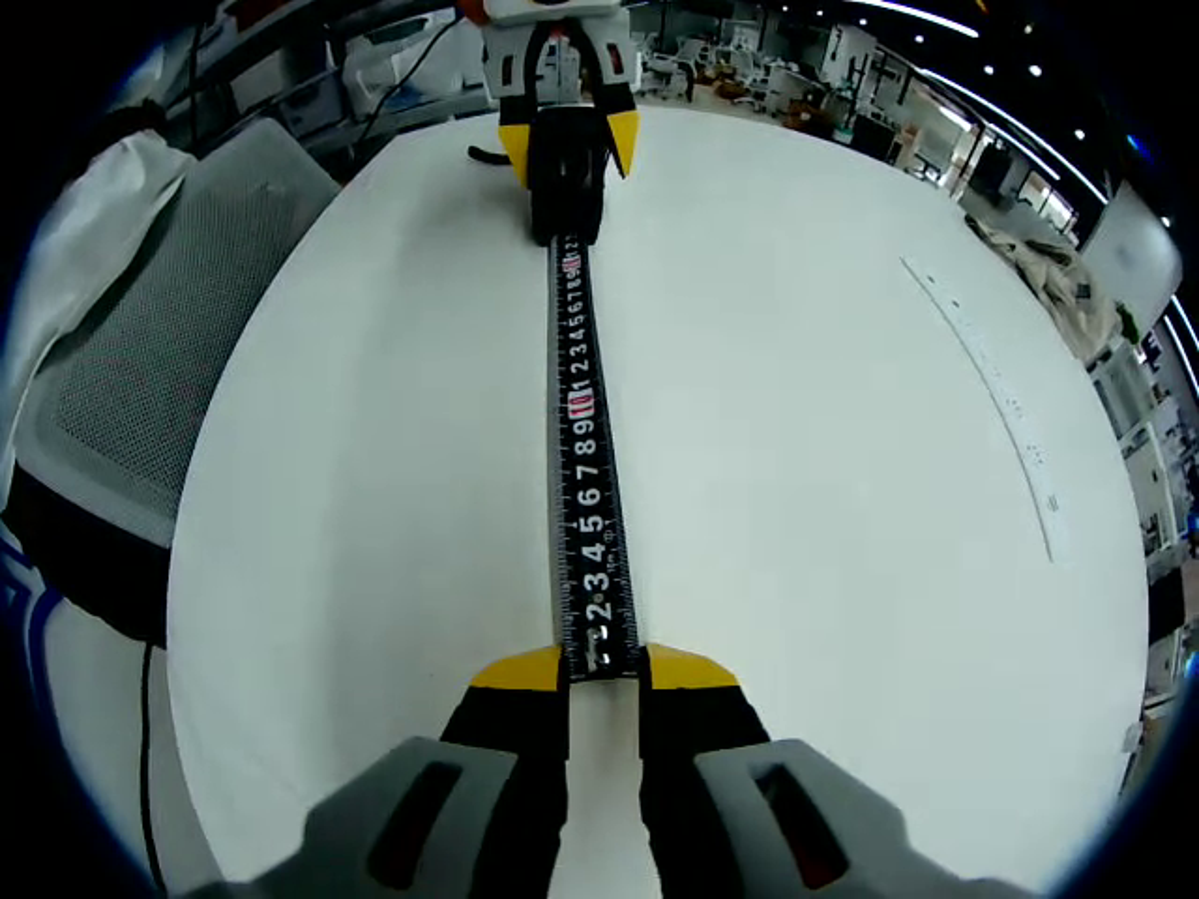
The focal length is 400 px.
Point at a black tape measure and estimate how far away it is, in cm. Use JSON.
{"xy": [602, 647], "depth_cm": 11.5}
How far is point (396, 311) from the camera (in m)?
0.198
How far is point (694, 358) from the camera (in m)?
0.185
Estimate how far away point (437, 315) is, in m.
0.195
